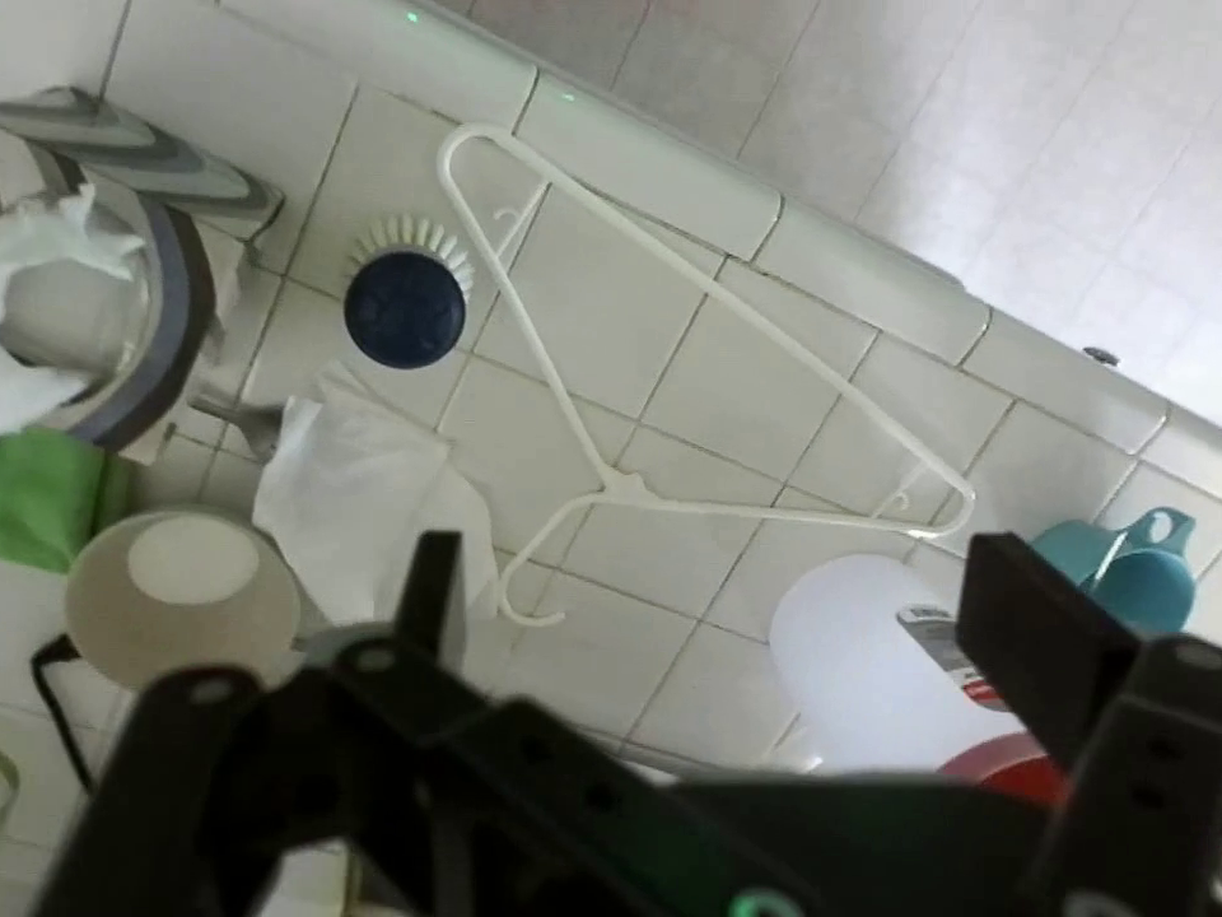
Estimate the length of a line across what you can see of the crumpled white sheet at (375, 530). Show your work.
Actual span ≈ 12.2 cm
Endpoints: (322, 616), (435, 436)
Apparent span = √((435 − 322)² + (616 − 436)²) = 213 px
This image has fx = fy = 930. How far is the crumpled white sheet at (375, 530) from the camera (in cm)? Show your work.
Distance from the camera = focal length × actual span / apparent span = 930 × 12.2 / 213 = 53.3 cm
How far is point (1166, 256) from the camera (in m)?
1.58
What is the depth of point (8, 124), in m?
0.35
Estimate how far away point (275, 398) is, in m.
0.53
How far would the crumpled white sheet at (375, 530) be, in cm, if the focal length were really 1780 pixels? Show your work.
Distance from the camera = focal length × actual span / apparent span = 1780 × 12.2 / 213 = 102.0 cm
